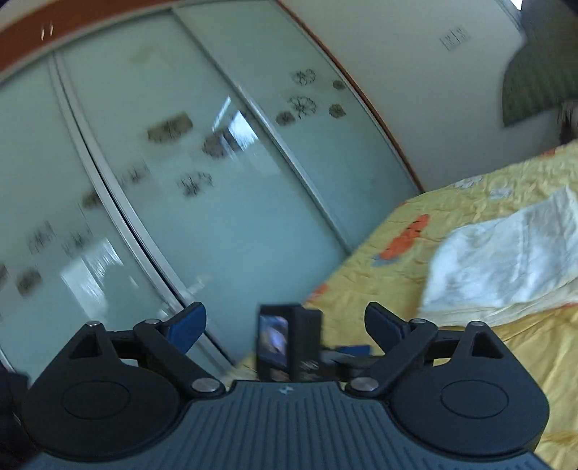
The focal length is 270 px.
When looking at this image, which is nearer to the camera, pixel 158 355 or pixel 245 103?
pixel 158 355

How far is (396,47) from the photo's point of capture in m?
1.16

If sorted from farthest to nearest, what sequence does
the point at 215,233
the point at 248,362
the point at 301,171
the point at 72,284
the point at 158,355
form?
the point at 301,171 → the point at 215,233 → the point at 72,284 → the point at 248,362 → the point at 158,355

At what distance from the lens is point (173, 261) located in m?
0.95

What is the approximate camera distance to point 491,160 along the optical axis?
1129 millimetres

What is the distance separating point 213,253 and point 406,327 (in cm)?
100.4

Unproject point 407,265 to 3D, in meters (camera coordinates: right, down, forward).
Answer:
(0.255, 0.051, 0.530)

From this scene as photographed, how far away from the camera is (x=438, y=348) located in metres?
0.08

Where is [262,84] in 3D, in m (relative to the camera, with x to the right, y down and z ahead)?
(-0.125, -0.801, 1.210)

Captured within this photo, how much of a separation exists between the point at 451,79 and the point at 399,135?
1.664ft

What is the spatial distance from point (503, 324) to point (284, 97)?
53.31 inches

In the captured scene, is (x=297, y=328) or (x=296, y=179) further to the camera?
(x=296, y=179)

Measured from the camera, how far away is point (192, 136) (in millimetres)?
1038

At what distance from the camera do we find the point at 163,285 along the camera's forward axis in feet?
2.98

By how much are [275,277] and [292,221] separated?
271 millimetres

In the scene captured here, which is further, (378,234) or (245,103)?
(245,103)

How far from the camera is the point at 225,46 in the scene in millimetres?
1143

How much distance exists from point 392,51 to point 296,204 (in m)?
1.09

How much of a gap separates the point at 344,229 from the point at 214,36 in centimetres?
128.2

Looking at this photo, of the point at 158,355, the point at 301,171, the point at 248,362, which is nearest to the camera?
the point at 158,355

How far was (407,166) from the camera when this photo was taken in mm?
1553

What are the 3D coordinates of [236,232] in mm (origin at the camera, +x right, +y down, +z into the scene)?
(-206, -38, 1100)

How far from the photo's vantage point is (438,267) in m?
0.40
